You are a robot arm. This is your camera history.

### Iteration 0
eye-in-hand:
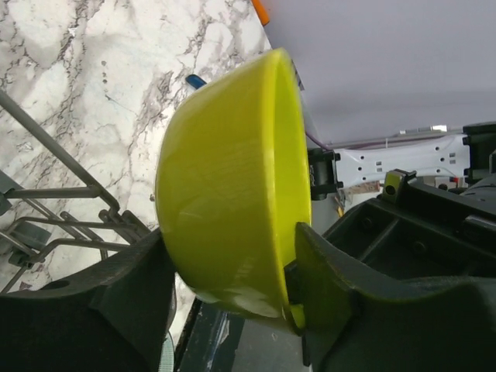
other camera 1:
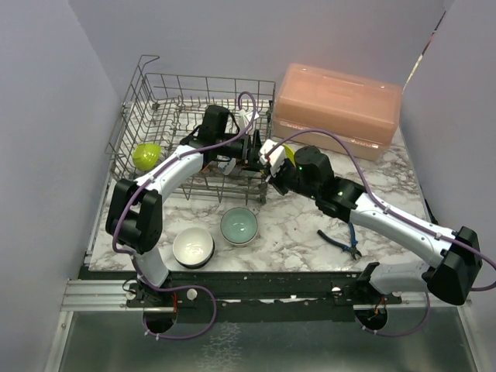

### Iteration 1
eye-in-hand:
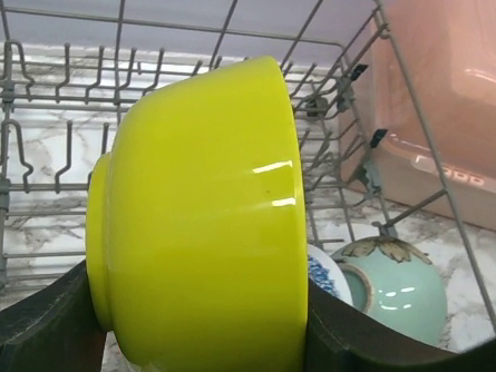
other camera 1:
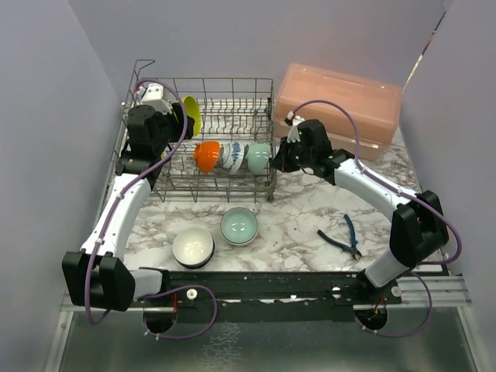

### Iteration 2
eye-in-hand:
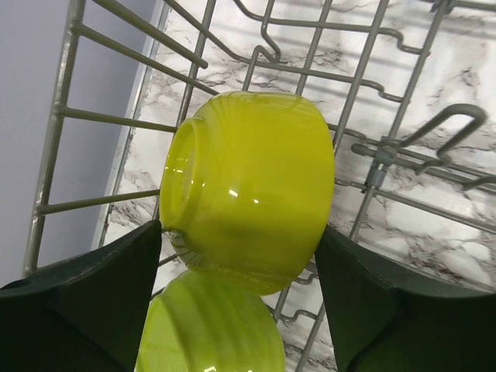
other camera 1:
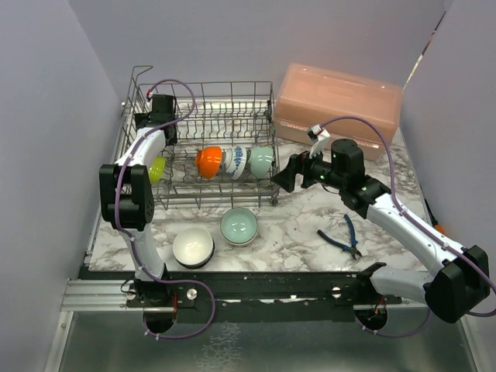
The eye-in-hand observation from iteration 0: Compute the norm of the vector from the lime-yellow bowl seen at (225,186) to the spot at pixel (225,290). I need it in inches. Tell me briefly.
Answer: About 1.5 inches apart.
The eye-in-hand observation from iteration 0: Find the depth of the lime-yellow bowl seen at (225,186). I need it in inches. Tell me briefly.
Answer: 3.5 inches, roughly.
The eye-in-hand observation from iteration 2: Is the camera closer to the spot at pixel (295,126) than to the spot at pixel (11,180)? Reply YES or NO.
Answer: YES
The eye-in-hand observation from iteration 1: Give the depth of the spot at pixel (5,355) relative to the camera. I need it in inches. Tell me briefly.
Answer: Its depth is about 2.6 inches.
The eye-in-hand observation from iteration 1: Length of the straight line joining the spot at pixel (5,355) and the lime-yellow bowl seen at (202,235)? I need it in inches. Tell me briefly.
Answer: About 1.7 inches.
